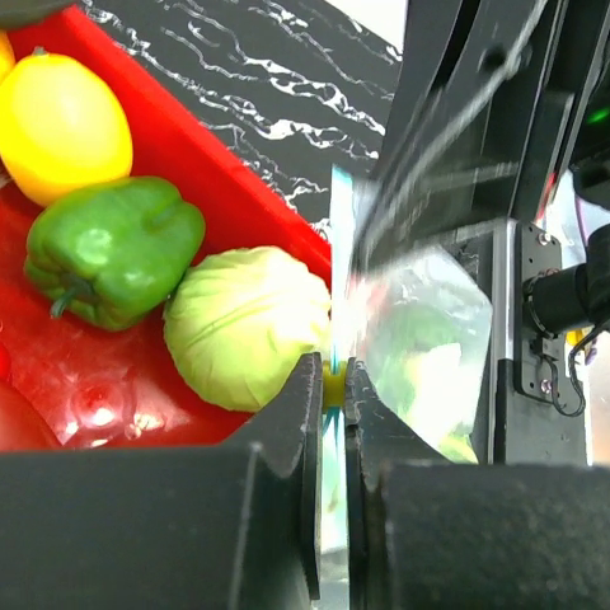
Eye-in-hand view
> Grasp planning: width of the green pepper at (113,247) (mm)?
approx. 92 mm
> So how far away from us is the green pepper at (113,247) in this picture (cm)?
approx. 25 cm
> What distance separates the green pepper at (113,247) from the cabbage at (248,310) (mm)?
approx. 74 mm
